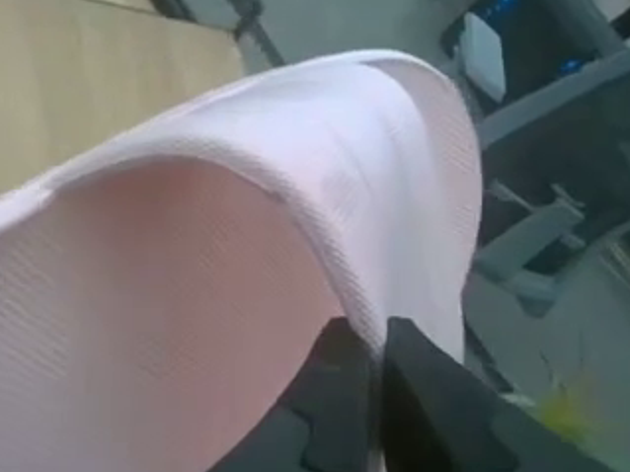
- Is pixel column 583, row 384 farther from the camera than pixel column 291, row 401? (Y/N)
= Y
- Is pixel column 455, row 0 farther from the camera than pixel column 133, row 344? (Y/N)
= Y
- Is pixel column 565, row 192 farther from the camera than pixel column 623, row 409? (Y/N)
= N
